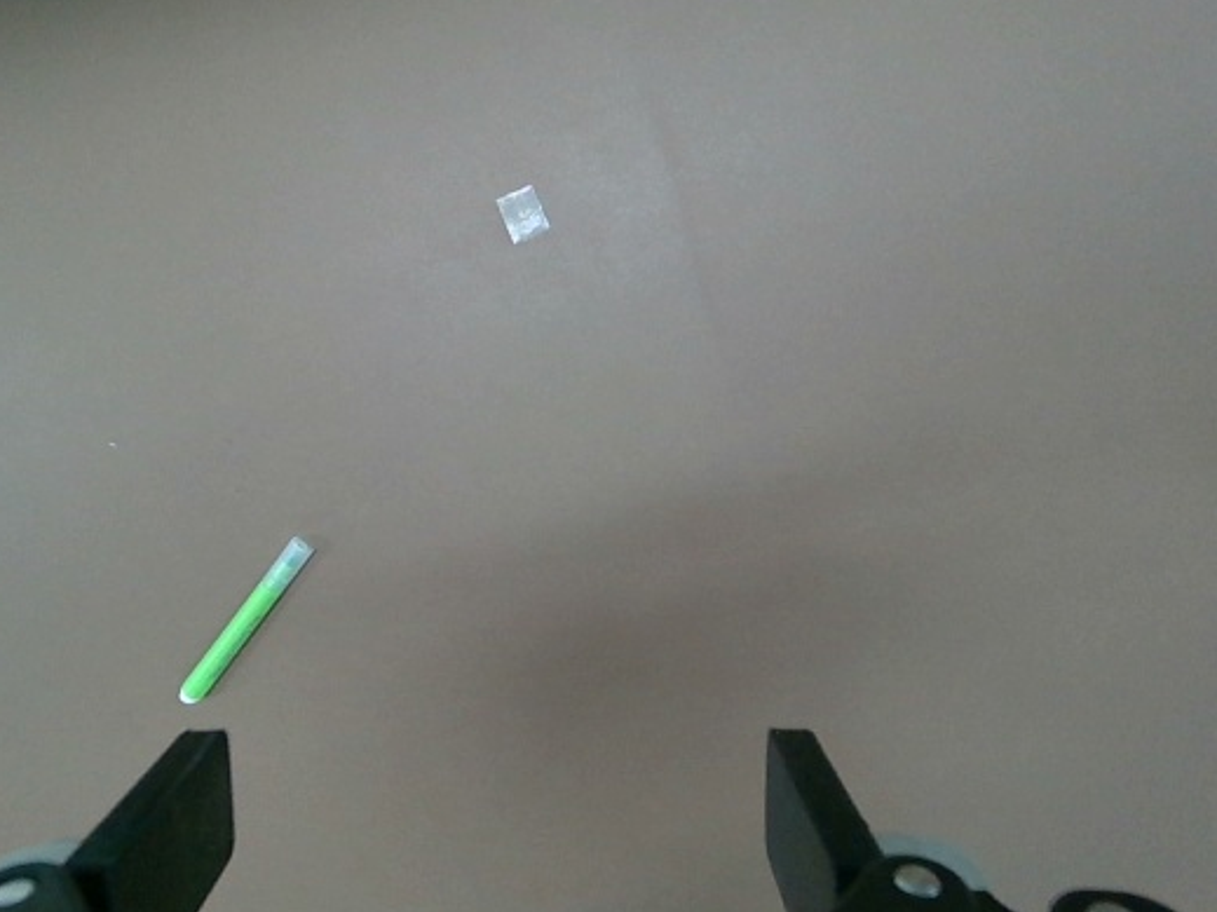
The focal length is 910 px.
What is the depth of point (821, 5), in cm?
53.1
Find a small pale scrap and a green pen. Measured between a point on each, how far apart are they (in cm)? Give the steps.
Small pale scrap: pixel (521, 209), depth ≈ 55.4 cm
Green pen: pixel (287, 566), depth ≈ 58.1 cm
Offset across the image ≈ 26.9 cm
Depth offset = 58.1 − 55.4 = 2.7 cm
Straight-line distance = √(offset across the image² + depth offset²) = √(26.9² + 2.7²) = 27.0 cm
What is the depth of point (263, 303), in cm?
57.1
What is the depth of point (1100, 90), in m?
0.52
